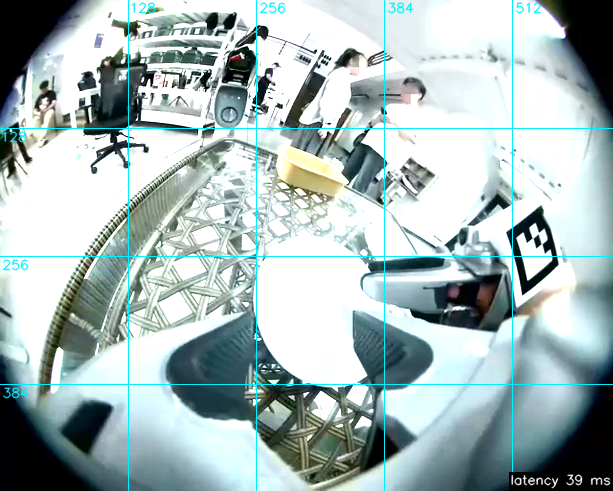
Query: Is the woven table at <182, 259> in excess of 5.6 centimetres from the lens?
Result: yep
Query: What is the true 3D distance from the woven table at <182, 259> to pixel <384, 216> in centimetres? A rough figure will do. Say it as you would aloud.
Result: fifty-four centimetres
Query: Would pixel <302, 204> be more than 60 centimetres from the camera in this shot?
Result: nope
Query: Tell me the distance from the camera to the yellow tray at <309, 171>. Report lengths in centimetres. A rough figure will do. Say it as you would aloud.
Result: twenty-six centimetres
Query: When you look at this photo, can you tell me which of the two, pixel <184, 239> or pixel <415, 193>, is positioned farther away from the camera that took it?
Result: pixel <415, 193>
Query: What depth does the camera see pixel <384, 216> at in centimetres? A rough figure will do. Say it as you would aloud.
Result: forty-seven centimetres
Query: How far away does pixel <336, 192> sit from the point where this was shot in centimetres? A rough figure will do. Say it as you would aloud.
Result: thirty-three centimetres
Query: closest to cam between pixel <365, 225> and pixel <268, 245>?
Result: pixel <268, 245>
